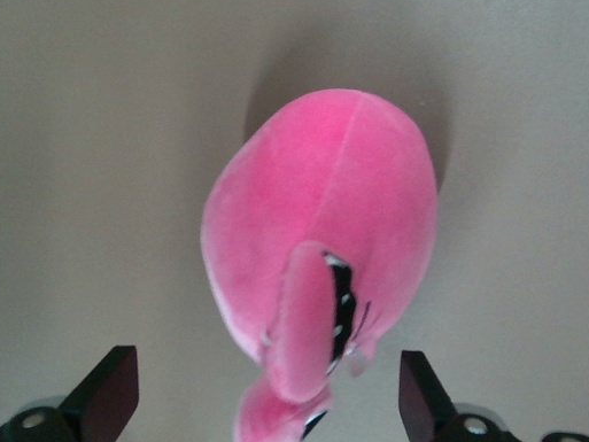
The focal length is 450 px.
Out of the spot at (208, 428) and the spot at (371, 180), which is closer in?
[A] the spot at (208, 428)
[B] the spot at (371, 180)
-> [B]
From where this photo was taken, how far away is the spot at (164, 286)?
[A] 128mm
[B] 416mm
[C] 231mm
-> [B]
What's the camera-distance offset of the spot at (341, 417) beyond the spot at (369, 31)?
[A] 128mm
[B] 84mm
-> [A]
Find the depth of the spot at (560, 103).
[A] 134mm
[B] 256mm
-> [B]
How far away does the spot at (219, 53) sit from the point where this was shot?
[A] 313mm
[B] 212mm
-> [A]
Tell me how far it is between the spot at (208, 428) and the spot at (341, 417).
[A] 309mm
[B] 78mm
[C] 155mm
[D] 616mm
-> [C]
